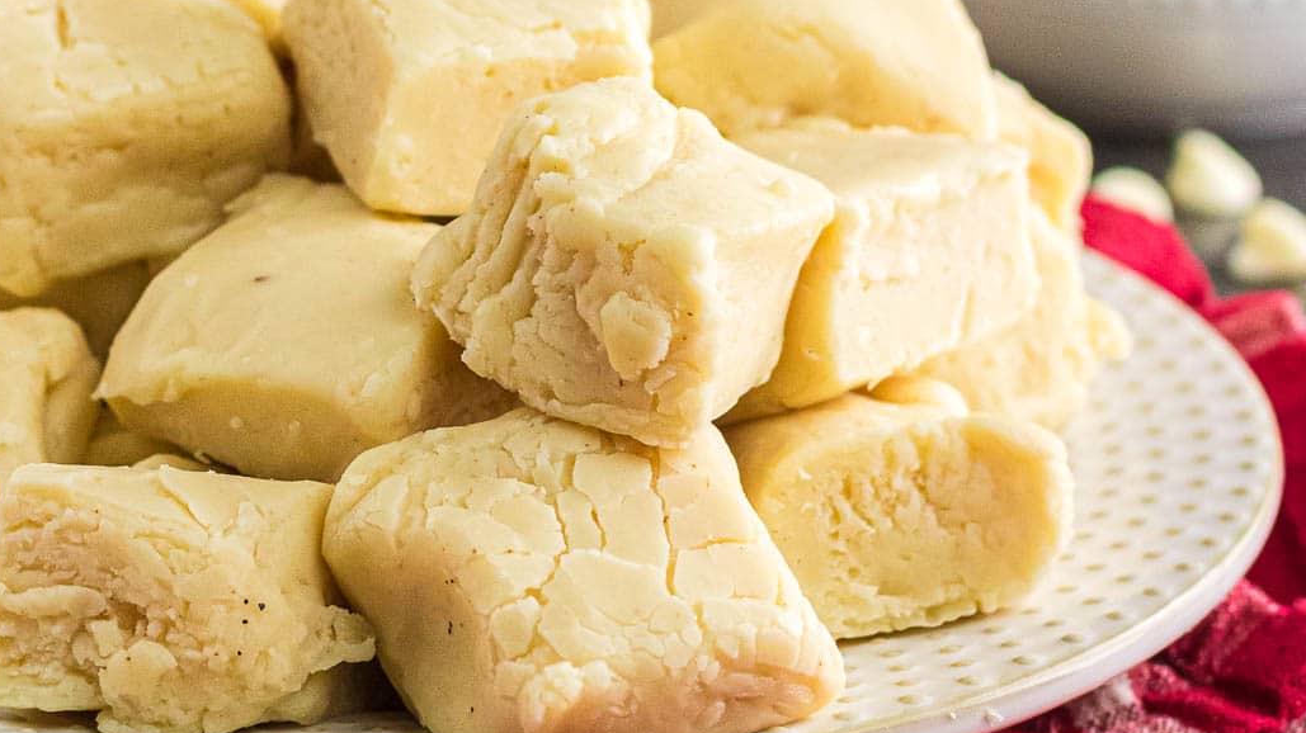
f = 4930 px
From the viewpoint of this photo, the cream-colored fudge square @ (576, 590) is 15.6 inches away.
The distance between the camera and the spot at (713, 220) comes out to 15.9 inches.
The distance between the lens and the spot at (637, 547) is 15.7 inches.
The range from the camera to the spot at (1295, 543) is 17.9 inches.
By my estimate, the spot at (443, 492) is 15.8 inches from the camera.
